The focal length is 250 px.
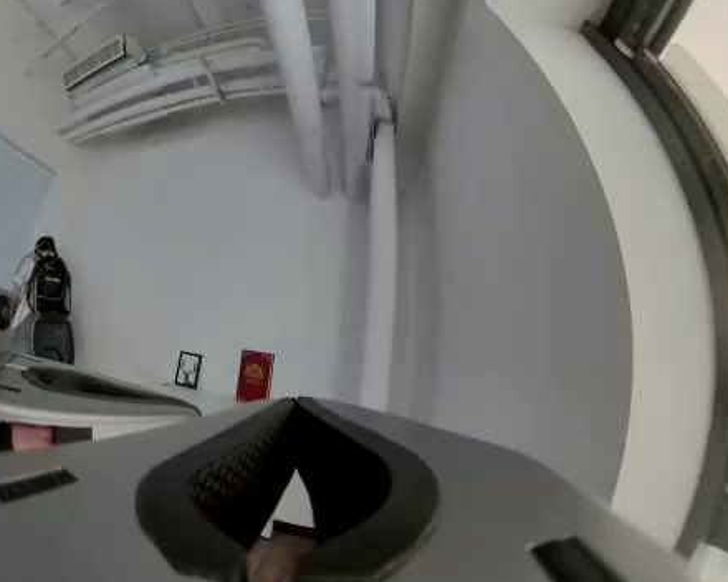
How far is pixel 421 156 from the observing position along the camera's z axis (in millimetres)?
1094

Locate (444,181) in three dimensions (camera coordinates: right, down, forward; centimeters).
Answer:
(28.7, -37.1, 83.0)

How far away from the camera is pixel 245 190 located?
1.427 meters

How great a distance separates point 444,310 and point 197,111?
2522mm

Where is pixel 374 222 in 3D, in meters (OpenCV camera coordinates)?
(0.042, -0.237, 0.860)

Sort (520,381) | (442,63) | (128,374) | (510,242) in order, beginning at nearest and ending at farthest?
(520,381) → (510,242) → (442,63) → (128,374)

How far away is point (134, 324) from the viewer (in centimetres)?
118.7

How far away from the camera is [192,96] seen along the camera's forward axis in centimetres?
121.8

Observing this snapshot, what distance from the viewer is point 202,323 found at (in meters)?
1.232

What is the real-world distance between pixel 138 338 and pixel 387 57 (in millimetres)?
2026

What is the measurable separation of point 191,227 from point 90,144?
7.593 ft

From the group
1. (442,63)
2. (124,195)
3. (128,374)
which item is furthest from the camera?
(124,195)

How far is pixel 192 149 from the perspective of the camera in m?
1.504

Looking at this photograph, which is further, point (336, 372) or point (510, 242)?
point (336, 372)

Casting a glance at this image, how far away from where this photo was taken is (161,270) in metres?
1.279

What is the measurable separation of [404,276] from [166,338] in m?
1.397

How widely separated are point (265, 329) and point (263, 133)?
4.721ft

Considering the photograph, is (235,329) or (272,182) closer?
(235,329)

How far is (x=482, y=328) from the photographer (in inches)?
22.00

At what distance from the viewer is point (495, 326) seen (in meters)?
0.504

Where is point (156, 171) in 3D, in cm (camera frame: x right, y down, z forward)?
(-164.2, -99.3, 145.0)

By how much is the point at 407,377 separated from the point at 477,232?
0.678 meters
